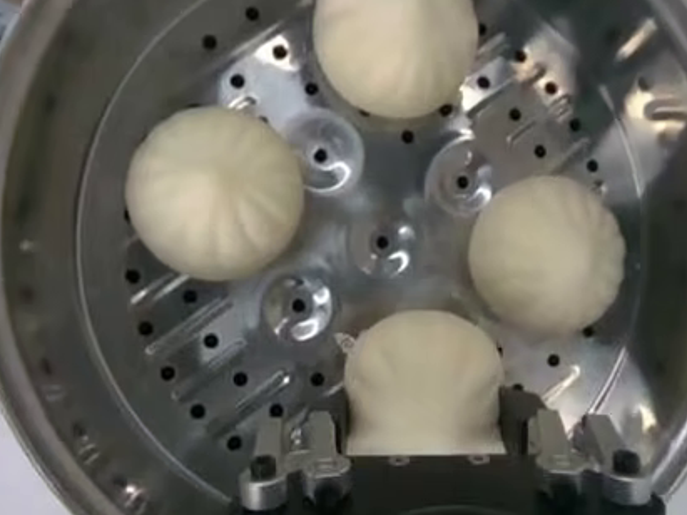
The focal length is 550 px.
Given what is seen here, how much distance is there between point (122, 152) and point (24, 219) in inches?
2.32

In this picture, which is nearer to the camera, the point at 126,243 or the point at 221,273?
the point at 221,273

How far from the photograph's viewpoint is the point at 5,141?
0.204 m

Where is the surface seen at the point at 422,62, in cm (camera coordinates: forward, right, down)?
(23.4, 3.4, -8.2)

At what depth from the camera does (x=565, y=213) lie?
8.91 inches

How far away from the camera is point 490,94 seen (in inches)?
10.68

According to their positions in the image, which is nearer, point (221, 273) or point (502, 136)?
point (221, 273)

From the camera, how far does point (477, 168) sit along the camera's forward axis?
10.67 inches

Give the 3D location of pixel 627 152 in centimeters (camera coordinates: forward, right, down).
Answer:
(25.4, 13.7, -5.1)

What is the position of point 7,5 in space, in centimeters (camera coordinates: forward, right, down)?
(97.3, -54.7, -41.1)

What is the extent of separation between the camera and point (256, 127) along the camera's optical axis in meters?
0.240

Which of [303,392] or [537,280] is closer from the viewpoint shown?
[537,280]

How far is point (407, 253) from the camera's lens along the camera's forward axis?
27.1 cm

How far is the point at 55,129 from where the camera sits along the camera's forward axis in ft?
0.791

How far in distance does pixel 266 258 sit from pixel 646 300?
0.177 m

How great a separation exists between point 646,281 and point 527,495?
0.505 ft

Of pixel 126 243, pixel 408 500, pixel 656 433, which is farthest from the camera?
pixel 126 243

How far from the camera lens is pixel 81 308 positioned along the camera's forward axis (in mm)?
261

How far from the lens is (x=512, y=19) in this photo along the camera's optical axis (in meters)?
0.267

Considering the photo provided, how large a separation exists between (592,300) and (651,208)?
0.063 m

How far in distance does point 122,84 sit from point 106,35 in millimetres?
26

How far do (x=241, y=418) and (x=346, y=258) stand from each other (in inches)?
3.61

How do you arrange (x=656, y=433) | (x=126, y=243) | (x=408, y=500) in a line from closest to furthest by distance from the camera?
(x=408, y=500) < (x=656, y=433) < (x=126, y=243)
